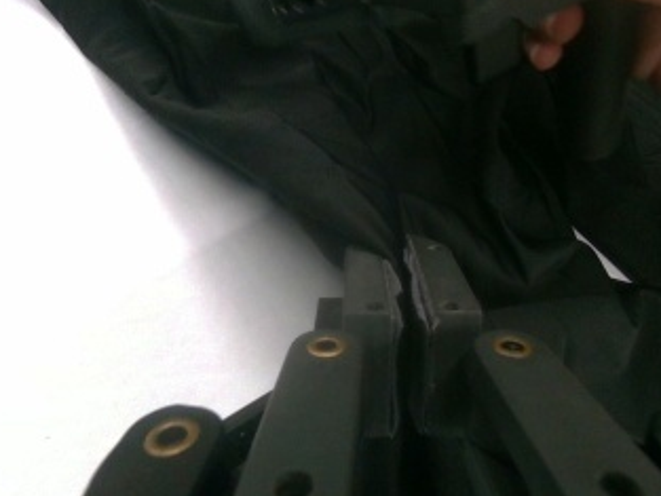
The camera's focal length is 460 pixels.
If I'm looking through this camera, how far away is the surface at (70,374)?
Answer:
109 millimetres
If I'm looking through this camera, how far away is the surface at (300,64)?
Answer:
162 millimetres
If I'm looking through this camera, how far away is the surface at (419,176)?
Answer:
164 millimetres
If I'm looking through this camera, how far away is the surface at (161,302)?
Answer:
124 millimetres
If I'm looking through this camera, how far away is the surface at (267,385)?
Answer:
123 millimetres
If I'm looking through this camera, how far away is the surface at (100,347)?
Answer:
114 millimetres
